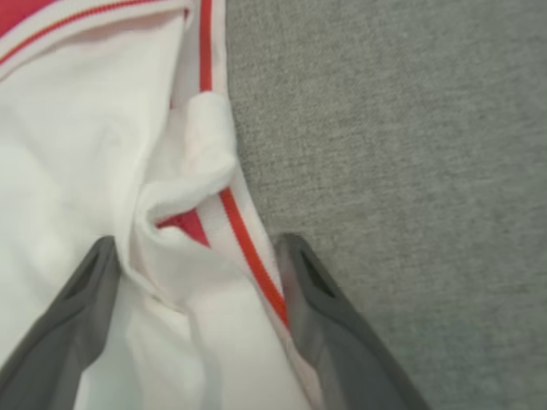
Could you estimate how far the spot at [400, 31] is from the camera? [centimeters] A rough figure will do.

12 centimeters from the camera.

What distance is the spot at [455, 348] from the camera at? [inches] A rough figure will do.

I'd say 4 inches.

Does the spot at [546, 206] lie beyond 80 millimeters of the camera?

Yep

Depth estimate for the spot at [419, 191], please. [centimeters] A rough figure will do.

I'd say 10 centimeters.

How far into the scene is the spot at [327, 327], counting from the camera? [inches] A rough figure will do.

3 inches, roughly.

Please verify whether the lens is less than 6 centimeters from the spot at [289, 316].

Nope

